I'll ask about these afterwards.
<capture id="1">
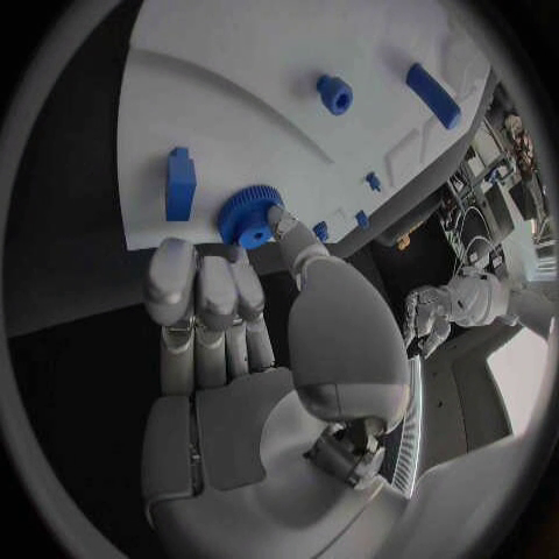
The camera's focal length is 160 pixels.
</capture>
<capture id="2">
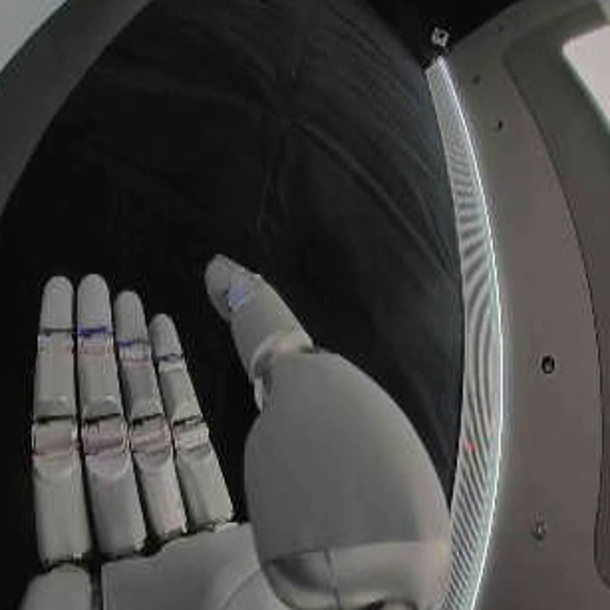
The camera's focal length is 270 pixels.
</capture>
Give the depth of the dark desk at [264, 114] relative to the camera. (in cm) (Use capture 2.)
85.7 cm.

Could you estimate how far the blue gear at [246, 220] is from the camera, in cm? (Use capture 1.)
It's 12.0 cm away.

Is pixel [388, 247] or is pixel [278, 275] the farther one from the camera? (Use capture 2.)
The farther one is pixel [388, 247].

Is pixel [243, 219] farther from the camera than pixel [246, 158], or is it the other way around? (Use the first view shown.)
Pixel [243, 219].

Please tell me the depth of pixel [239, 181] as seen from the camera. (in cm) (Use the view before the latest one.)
It's 10.5 cm away.

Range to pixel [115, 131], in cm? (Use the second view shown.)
Somewhere near 53.6 cm.

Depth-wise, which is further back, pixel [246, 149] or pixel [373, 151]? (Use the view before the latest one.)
Pixel [373, 151] is farther.

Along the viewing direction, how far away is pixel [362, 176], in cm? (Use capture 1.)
Maybe 16.0 cm.

